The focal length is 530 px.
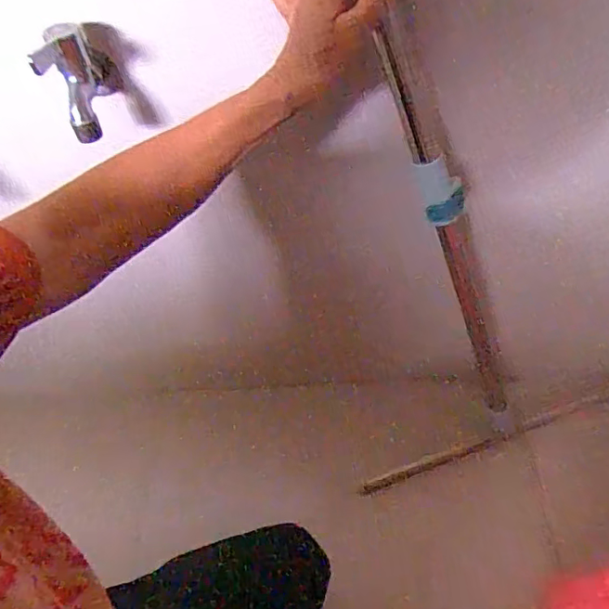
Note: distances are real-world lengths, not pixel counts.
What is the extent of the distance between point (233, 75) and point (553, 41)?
0.977 feet

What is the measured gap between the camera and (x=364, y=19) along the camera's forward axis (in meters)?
0.36

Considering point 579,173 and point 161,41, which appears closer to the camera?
point 161,41

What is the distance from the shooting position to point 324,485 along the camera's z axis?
762 mm

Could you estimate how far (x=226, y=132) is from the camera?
382 millimetres

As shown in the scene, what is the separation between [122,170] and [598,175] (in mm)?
519

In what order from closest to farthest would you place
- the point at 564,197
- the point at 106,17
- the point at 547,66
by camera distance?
the point at 106,17
the point at 547,66
the point at 564,197

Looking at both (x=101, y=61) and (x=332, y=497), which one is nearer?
(x=101, y=61)

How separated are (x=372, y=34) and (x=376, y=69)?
0.125 ft

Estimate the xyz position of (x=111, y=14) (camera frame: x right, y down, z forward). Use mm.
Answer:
(-158, -238, 431)

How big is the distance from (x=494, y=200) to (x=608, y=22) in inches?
9.31

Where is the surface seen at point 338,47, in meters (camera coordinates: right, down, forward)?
(0.024, -0.184, 0.376)

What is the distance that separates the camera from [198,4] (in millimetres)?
414

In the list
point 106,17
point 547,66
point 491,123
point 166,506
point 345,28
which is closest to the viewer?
point 345,28

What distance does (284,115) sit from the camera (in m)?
0.39

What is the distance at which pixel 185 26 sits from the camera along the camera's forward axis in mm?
446

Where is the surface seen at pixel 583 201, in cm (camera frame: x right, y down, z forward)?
(33.4, -12.3, 62.9)

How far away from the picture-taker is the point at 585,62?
0.49 m

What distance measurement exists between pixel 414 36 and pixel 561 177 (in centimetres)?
29.5

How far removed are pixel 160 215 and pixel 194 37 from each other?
0.17 m

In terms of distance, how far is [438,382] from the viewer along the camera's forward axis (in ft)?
2.32

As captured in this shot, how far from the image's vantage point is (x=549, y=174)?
0.61 metres

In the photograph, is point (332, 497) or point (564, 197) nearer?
point (564, 197)
